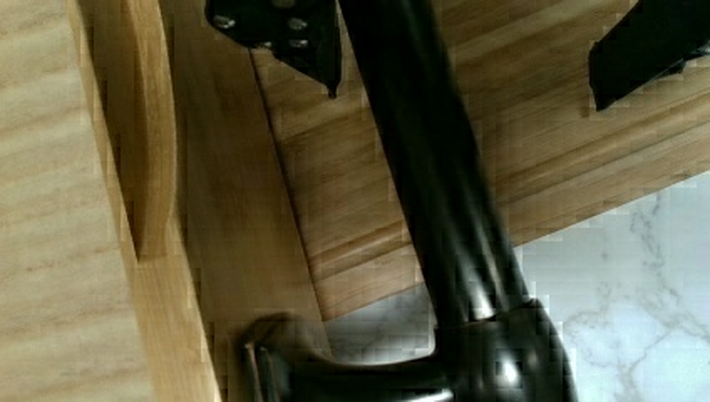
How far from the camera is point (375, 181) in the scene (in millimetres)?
193

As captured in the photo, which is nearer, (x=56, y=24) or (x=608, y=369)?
(x=608, y=369)

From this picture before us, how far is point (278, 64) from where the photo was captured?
0.661 ft

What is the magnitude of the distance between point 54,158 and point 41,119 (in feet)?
0.06

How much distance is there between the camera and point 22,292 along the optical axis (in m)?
0.22

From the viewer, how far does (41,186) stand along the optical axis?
0.740 feet

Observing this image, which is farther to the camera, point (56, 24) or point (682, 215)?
point (56, 24)

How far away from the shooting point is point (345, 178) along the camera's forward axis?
0.637ft

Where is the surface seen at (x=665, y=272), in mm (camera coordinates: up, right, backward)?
(-28, 111, -189)

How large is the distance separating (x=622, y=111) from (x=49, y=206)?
23.4 centimetres

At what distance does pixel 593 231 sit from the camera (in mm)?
193

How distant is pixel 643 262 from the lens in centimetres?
19.1

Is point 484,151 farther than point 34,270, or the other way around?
point 34,270

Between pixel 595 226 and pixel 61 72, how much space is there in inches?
9.13

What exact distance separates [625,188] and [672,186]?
0.02 meters

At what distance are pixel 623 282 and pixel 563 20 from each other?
0.322 feet

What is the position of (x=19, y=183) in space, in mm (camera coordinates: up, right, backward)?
(5, -151, -228)

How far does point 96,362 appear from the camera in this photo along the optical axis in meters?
0.21

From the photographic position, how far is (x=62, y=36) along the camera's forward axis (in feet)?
0.75

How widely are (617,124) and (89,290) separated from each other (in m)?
0.22

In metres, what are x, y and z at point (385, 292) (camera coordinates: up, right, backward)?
(-0.036, 0.009, -0.191)
